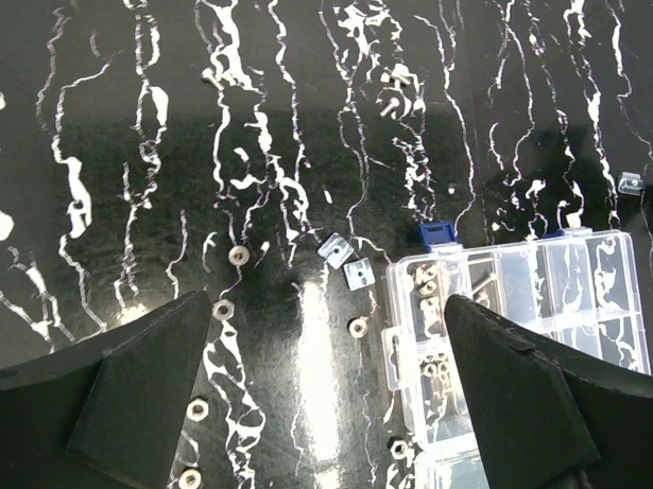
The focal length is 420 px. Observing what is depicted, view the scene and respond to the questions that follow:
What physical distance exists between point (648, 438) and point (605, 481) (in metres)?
0.016

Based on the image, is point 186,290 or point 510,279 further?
point 510,279

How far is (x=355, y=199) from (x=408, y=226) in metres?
0.047

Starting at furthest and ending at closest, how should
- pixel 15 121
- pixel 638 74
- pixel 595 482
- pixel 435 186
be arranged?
pixel 638 74 → pixel 435 186 → pixel 15 121 → pixel 595 482

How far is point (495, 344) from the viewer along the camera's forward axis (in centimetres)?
10.7

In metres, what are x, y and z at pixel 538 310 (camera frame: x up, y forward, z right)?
(-0.056, 0.343, 0.179)

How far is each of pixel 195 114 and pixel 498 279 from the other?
264 millimetres

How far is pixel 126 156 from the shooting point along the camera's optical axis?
0.919ft

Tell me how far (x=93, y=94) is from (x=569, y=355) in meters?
0.308

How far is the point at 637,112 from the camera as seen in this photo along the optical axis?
38.3cm

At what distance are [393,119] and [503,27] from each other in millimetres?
138

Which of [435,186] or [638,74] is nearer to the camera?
[435,186]

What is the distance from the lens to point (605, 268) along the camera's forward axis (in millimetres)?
362

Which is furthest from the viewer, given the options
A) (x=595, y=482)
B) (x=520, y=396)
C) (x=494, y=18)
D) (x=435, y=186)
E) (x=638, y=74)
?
(x=638, y=74)

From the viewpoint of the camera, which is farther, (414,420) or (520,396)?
(414,420)

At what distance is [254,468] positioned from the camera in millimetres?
283

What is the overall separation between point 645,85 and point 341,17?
0.983ft

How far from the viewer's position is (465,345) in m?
0.130

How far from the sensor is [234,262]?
0.286 meters

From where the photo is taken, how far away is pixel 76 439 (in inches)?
2.89

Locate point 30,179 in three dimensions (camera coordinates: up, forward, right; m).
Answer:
(0.041, 0.266, -0.190)

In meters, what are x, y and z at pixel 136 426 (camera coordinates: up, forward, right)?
(-0.043, 0.096, -0.044)

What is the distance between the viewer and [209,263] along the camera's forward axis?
0.287 m
